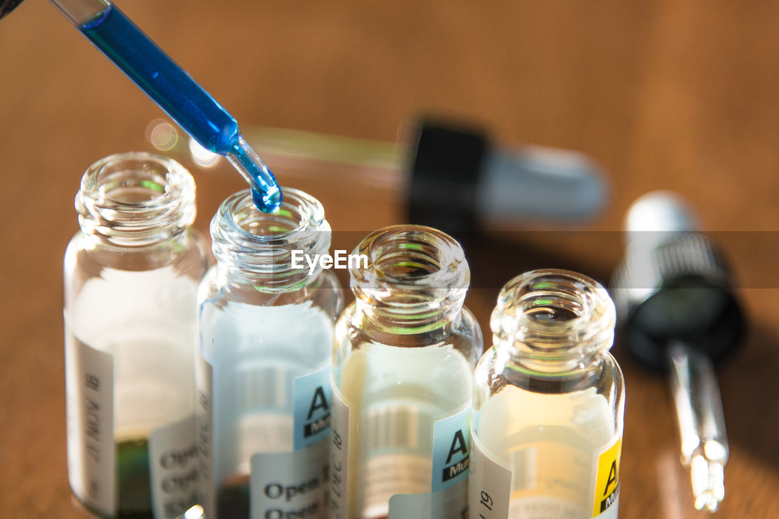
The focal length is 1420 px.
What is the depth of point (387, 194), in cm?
29.1
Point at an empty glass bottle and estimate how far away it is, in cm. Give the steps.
Pixel: (132, 336)
Opposite edges: (129, 514), (136, 153)
Size in pixels = sqrt((136 - 129)^2 + (514 - 153)^2) = 361 px
True size ≈ 5.3 cm
Distance = focal length * true size / size in pixels = 1420 * 5.3 / 361 = 20.8 cm
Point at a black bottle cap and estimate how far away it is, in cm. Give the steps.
Pixel: (677, 301)
Opposite edges: (618, 304), (734, 297)
Size in pixels = sqrt((734 - 618)^2 + (304 - 297)^2) = 116 px
True size ≈ 2.1 cm
Distance = focal length * true size / size in pixels = 1420 * 2.1 / 116 = 25.7 cm
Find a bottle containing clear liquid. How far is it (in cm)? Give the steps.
Pixel: (266, 361)
Opposite edges: (261, 518), (284, 190)
Size in pixels = sqrt((284 - 261)^2 + (518 - 190)^2) = 329 px
True size ≈ 4.6 cm
Distance = focal length * true size / size in pixels = 1420 * 4.6 / 329 = 19.9 cm
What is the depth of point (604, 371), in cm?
18.8
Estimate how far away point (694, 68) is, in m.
0.334
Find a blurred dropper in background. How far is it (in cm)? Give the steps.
Pixel: (436, 171)
Opposite edges: (146, 133), (608, 196)
Size in pixels = sqrt((608 - 146)^2 + (196 - 133)^2) = 466 px
True size ≈ 9.1 cm
Distance = focal length * true size / size in pixels = 1420 * 9.1 / 466 = 27.7 cm
